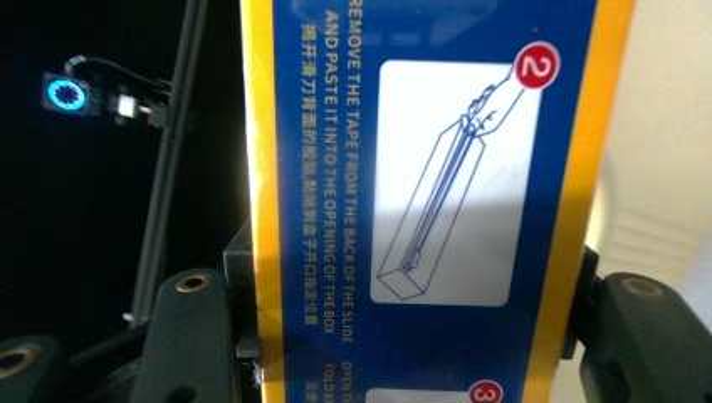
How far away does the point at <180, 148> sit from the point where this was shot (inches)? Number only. 33.5
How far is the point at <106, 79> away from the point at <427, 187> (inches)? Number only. 36.9
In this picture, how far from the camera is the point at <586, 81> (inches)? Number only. 2.4
